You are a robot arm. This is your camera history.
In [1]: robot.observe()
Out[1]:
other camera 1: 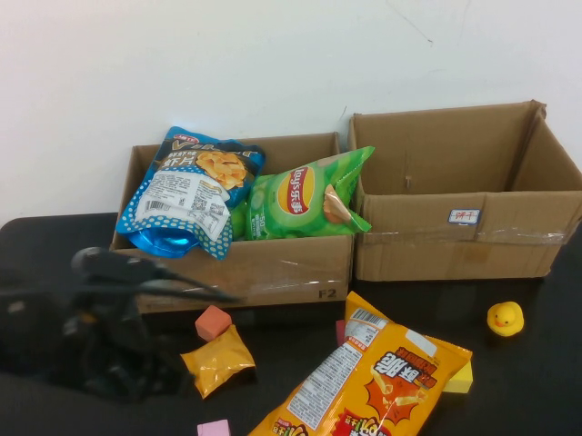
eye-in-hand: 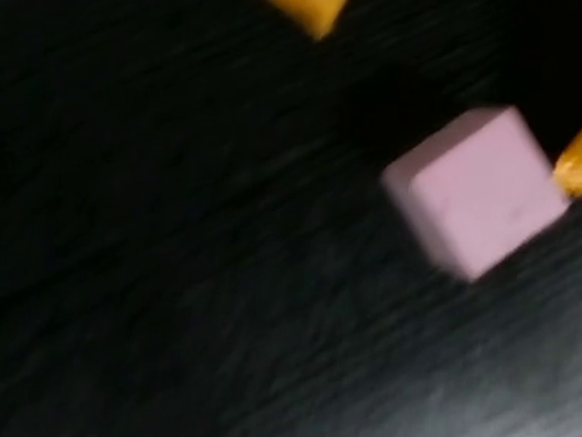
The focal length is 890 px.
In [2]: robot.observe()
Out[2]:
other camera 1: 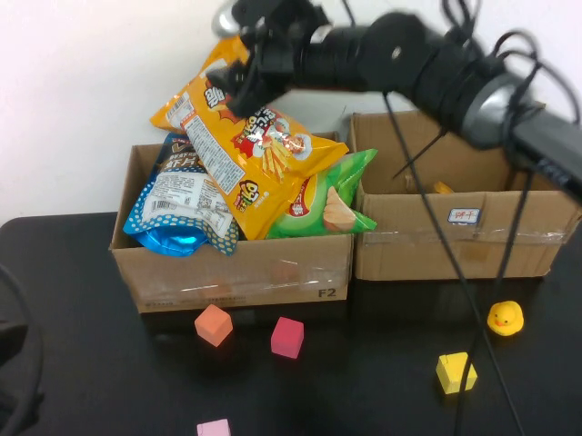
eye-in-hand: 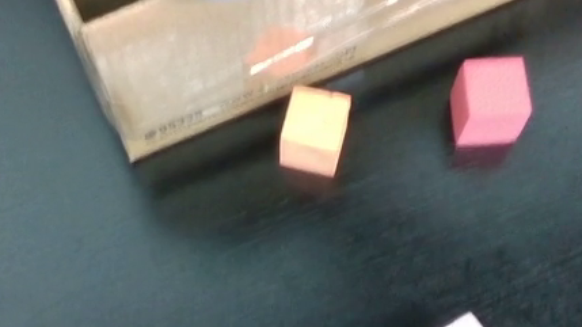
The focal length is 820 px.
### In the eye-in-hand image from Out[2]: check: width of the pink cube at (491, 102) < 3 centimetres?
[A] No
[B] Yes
A

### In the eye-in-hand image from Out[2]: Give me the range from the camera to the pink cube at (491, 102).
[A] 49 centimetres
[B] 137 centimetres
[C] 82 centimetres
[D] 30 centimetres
A

